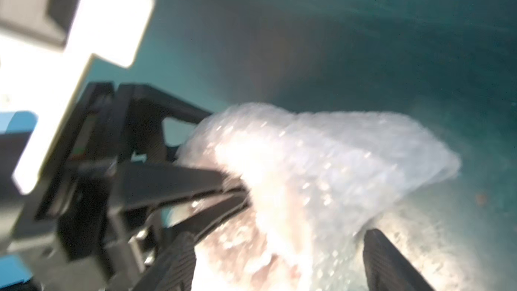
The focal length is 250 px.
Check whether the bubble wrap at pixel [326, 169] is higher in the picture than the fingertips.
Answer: yes
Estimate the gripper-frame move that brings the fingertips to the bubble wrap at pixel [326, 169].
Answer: right by 23 mm, then up by 21 mm, then forward by 24 mm
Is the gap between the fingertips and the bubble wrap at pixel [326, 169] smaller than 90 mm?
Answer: yes
